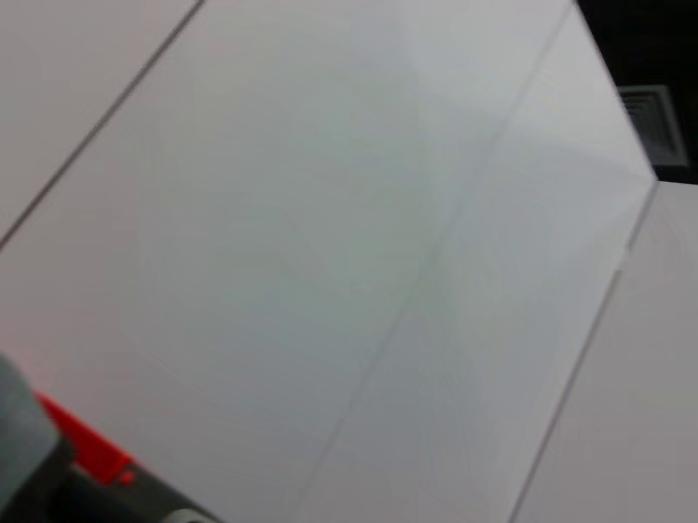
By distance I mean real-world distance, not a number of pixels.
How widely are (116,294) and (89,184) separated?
0.089 metres

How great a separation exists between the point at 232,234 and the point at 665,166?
343.0 cm

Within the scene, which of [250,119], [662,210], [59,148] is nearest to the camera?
[59,148]

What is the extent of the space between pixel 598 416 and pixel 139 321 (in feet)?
2.320

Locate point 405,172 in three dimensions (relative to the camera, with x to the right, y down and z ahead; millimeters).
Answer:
(71, -103, 743)

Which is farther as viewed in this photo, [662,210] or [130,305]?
[662,210]

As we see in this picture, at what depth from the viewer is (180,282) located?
57.0cm

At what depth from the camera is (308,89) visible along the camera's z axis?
0.636 m

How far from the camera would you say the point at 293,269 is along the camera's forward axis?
25.65 inches

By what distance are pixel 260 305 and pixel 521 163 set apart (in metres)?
0.452

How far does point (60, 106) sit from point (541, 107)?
0.650 m

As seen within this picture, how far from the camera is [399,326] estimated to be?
2.512ft

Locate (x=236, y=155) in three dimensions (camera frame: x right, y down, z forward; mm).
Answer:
(-94, -97, 591)

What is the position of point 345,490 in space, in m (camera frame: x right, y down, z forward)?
(0.004, 0.246, 0.724)

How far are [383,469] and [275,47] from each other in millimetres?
471

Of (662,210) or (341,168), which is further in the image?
(662,210)

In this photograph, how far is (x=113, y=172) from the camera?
1.706ft

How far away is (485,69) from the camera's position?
2.667ft

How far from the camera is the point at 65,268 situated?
50.7 centimetres

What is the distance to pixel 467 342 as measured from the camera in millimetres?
851

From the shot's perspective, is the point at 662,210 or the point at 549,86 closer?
the point at 549,86

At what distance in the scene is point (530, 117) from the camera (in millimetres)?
900

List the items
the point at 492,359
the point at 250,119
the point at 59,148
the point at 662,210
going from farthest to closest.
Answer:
the point at 662,210
the point at 492,359
the point at 250,119
the point at 59,148
